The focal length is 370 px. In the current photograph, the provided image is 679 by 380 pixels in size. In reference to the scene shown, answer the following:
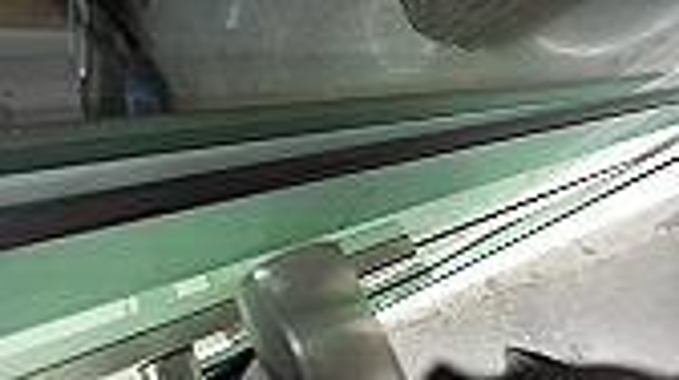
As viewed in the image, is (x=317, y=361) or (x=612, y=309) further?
(x=612, y=309)

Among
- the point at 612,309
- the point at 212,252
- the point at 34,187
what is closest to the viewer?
the point at 34,187

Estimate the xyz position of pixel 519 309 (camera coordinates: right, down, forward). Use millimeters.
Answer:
(581, 383, 1176)

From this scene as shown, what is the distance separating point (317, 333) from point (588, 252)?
1.064 meters

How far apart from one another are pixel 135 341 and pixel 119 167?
11.0 centimetres

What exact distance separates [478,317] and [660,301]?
577 mm

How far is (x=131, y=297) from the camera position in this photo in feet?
0.426

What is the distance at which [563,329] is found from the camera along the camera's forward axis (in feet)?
3.484

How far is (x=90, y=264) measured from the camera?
113mm

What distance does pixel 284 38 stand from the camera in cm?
15.7

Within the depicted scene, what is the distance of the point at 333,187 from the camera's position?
0.146m

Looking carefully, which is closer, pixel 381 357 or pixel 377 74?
pixel 381 357

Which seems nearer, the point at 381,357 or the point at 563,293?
the point at 381,357

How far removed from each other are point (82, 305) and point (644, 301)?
1137 millimetres

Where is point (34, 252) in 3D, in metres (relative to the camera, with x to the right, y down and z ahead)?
(-0.083, 0.017, 0.099)

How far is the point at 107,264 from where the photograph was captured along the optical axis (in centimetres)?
11.6

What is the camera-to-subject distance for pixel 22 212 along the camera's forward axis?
101 millimetres

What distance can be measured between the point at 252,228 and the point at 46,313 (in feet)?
0.222

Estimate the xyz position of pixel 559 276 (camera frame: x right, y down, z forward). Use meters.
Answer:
(0.628, 0.246, 1.038)

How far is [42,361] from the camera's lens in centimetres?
14.9

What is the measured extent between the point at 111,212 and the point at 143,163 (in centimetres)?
1.9

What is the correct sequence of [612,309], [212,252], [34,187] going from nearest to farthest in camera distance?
[34,187] → [212,252] → [612,309]

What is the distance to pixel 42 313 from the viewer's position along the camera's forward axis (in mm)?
111
